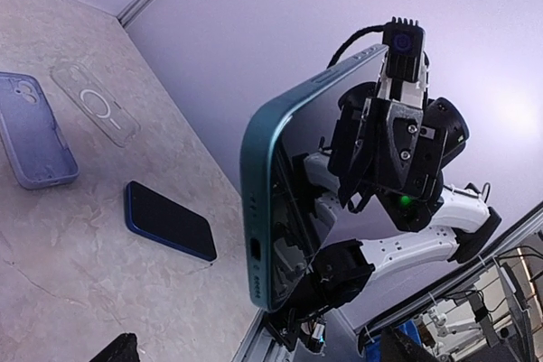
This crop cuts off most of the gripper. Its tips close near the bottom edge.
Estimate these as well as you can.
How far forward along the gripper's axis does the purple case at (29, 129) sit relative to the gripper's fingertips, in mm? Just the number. 208
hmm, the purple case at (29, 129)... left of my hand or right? left
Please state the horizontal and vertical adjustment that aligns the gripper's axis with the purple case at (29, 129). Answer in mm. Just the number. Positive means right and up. -233, 28
